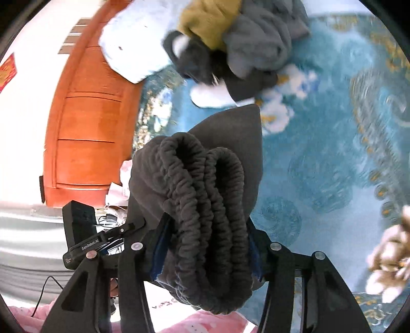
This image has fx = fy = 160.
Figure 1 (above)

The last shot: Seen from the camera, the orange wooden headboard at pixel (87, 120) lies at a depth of 66.5 cm.
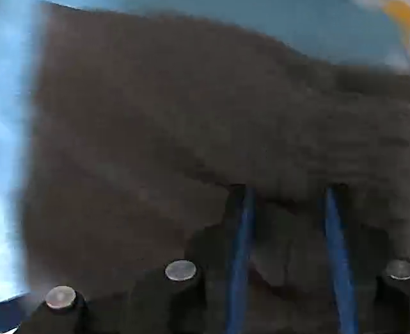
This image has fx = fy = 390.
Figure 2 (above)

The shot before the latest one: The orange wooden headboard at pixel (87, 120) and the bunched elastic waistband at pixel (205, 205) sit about 92.4 cm from each other.
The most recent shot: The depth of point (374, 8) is 17.4 cm.
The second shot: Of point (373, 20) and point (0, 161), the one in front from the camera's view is point (373, 20).
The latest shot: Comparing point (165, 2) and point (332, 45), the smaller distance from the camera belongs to point (332, 45).
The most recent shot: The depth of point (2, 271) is 33.6 cm.
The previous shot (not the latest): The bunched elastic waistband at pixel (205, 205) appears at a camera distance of 9.9 cm.
